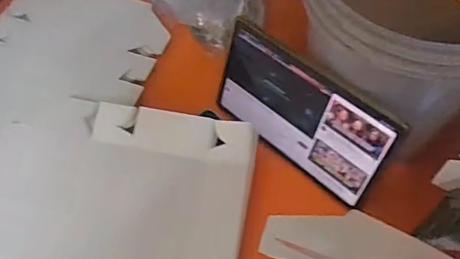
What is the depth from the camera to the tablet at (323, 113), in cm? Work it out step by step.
Opposite edges: (226, 59), (380, 167)
Actual size across the line of sight ≈ 24.7 cm
Size in pixels = √((380 − 226)² + (167 − 59)²) = 188 px
Focal length ≈ 470 px
Distance = focal length × actual size ÷ size in pixels = 470 × 24.7 ÷ 188 = 61.8 cm
